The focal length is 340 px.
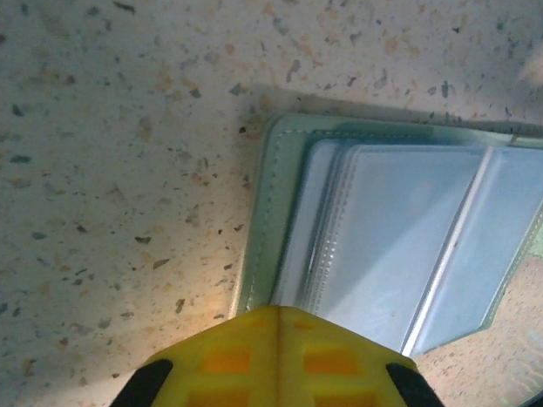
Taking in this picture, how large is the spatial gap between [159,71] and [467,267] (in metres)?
0.137

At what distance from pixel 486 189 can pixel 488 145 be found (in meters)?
0.016

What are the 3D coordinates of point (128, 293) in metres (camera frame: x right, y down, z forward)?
(-0.032, 0.020, 0.077)

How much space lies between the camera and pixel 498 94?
115 millimetres

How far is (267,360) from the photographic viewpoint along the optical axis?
6.4 centimetres

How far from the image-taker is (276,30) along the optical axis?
6.9 centimetres

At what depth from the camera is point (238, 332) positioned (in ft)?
0.244

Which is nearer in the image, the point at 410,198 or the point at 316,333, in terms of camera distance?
the point at 316,333

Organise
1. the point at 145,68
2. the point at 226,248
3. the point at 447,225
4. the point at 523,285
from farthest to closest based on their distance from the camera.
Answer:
the point at 523,285
the point at 447,225
the point at 226,248
the point at 145,68

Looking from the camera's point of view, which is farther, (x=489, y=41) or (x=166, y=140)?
(x=489, y=41)

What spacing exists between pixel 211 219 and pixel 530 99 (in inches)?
5.06

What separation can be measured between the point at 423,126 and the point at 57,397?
0.389 ft

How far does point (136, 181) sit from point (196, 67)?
0.025 m

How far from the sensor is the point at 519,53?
11.1cm

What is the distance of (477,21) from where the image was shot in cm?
9.6

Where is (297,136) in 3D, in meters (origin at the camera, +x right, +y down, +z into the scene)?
(0.006, -0.015, 0.077)

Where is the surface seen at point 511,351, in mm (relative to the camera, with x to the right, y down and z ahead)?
(181, 112, 253)

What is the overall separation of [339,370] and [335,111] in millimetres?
59

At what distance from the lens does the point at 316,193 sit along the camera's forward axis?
82 millimetres

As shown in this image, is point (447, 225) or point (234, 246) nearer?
point (234, 246)

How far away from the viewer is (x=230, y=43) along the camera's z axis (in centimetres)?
6.5

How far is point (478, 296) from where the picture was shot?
15.8cm

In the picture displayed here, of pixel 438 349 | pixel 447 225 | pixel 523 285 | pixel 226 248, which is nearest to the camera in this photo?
pixel 226 248
